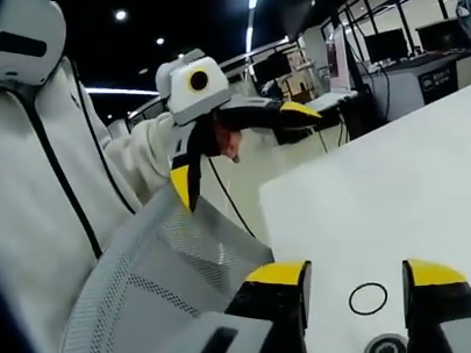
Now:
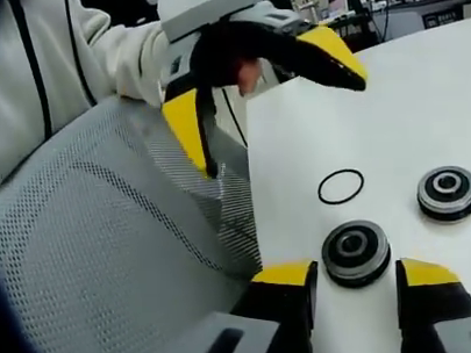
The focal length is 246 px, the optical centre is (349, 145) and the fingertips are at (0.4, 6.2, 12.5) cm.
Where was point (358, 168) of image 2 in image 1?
[381, 283]
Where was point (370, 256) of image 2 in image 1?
out of view
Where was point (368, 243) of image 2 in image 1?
[398, 351]
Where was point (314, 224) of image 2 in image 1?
[350, 332]
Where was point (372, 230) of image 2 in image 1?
[400, 341]
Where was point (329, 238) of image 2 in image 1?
[368, 347]
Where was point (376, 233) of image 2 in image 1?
[403, 343]
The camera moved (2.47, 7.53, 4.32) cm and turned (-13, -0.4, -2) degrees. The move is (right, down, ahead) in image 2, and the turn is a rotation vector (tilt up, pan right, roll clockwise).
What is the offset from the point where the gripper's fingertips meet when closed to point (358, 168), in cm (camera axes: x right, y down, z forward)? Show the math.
Match in image 1: (381, 283)
Lens distortion: too large to triangulate
Depth by eye ≈ 23.3 cm
Right of the camera = (x - centre x) · depth / focal length = (358 - 349) · 23.3 / 246 = 0.9 cm
Down from the camera = (y - centre y) · depth / focal length = (168 - 145) · 23.3 / 246 = 2.2 cm
Offset = (right, down, depth) - fingertips = (0.9, 2.2, 23.3) - (0.4, 6.2, 12.5) = (0.5, -4.0, 10.8) cm
Would closing now pinch that exact spot? no
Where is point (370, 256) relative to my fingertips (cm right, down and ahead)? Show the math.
Match in image 1: out of view, so can't triangulate
Depth by eye ≈ 13.1 cm
Right of the camera ≈ 1.2 cm
Down from the camera ≈ 6.3 cm
Offset = (right, down, depth) - fingertips = (1.2, 6.3, 13.1) - (0.4, 6.2, 12.5) = (0.8, 0.1, 0.6) cm
Would closing now pinch that exact spot? maybe
